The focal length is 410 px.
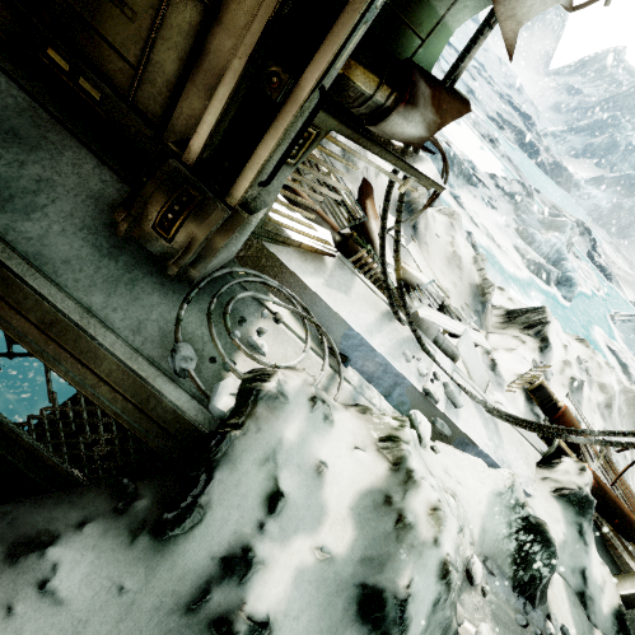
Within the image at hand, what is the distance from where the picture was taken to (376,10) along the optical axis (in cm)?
149

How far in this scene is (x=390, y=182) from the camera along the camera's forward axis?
8.22ft

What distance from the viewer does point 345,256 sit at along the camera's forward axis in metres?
3.13

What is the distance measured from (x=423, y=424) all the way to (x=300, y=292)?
1.09 metres

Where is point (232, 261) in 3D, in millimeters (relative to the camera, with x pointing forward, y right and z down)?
(2316, -459, -303)

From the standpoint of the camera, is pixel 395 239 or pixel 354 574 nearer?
pixel 354 574

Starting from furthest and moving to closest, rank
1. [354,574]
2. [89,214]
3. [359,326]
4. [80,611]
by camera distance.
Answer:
[359,326] > [89,214] > [354,574] > [80,611]

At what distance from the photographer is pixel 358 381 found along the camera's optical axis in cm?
236

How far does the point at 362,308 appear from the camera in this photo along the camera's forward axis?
282 centimetres

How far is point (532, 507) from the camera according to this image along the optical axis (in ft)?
8.55

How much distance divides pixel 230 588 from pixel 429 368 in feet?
6.41

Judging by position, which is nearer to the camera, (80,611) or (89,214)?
(80,611)

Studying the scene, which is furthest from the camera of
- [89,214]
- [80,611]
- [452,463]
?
[452,463]

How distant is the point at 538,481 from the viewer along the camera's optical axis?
9.41ft

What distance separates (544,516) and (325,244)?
2390mm

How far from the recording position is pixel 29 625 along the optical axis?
4.11 ft

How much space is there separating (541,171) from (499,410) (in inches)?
1339

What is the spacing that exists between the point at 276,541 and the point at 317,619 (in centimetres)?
32

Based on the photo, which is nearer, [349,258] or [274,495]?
[274,495]

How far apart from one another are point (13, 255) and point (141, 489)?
0.99m

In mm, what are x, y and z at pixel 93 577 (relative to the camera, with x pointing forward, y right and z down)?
(1358, -722, 848)

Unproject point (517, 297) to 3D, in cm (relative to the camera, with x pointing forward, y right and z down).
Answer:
(982, 502, -50)

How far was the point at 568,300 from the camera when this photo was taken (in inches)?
461
